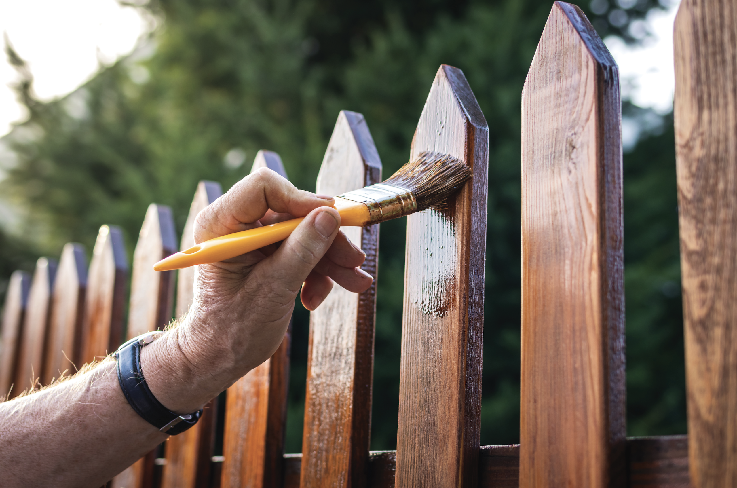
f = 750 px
the orange plastic brush handle measured length: 11.7 cm.
the orange plastic brush handle z distance from camera: 39.9 cm.
the wristwatch distance to camera: 47.4 cm.
